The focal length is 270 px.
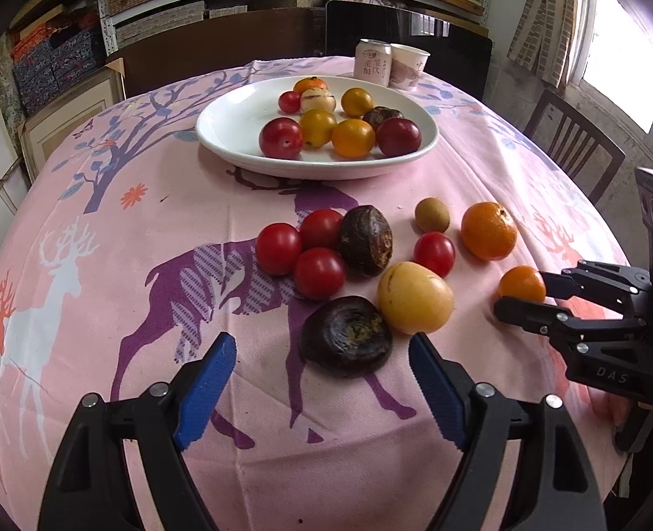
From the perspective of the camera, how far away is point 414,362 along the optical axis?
4.31 inches

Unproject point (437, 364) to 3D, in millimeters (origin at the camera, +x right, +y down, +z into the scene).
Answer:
(41, 37, 88)

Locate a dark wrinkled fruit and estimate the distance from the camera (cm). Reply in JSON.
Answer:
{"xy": [346, 336], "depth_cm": 12.4}

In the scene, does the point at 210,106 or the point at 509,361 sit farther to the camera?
the point at 210,106

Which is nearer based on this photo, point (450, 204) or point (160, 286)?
point (160, 286)

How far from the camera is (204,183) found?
0.209 metres

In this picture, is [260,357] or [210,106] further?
[210,106]

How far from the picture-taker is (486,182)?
0.803ft

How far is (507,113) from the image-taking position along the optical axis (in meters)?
1.110

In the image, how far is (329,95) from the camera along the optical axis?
25.6 cm

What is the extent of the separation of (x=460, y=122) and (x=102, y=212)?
1.571 feet

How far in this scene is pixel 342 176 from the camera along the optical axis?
190 millimetres

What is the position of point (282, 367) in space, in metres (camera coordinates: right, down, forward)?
(-0.023, 0.055, 0.133)

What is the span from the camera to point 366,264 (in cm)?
14.7

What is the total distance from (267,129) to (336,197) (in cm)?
8.0

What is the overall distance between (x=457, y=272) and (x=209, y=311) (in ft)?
0.554

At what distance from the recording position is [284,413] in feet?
0.390

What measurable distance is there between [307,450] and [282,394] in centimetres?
3.2
